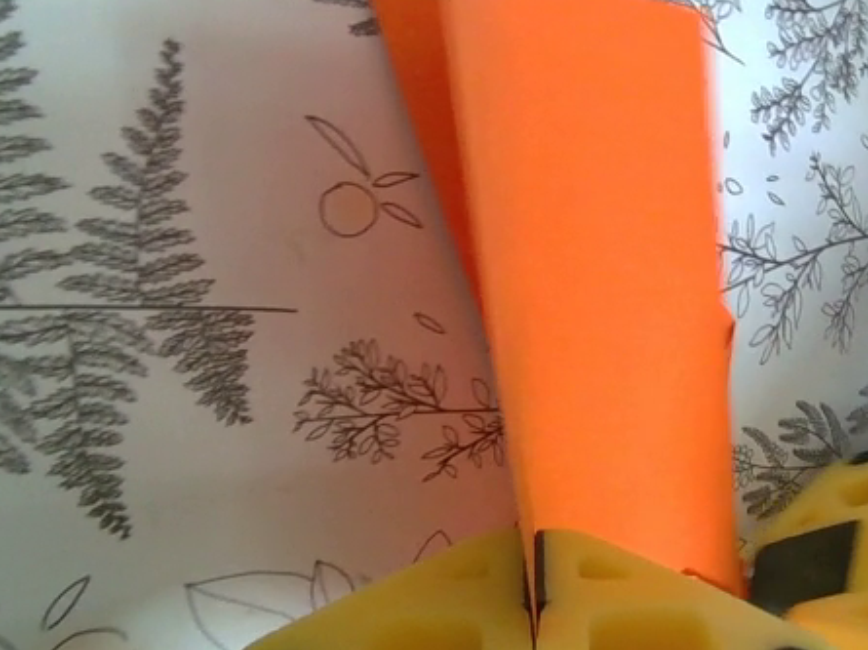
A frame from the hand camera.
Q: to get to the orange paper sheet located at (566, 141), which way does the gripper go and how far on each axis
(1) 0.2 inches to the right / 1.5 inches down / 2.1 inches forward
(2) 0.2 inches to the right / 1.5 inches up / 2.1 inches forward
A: 2
